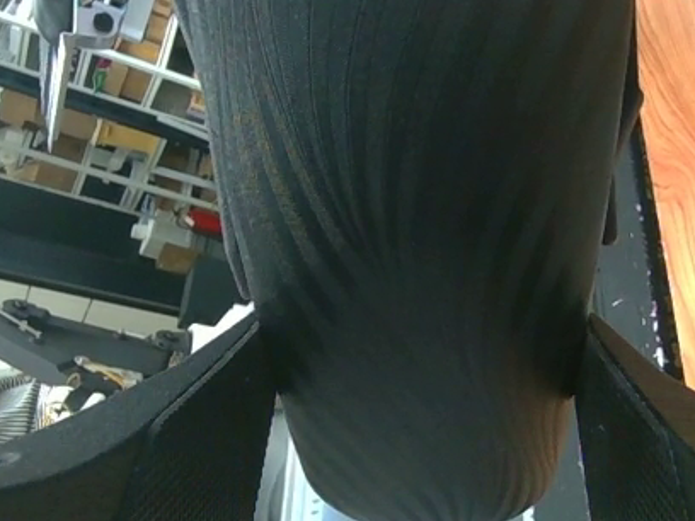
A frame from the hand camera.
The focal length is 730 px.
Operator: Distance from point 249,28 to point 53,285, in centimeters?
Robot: Around 448.4 cm
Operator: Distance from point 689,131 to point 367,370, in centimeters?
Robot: Around 35.9 cm
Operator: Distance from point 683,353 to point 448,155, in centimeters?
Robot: Around 32.5 cm
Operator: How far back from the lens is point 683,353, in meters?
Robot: Around 0.370 m
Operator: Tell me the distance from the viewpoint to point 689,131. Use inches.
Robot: Around 15.9 in
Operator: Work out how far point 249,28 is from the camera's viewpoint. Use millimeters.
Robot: Around 93 mm
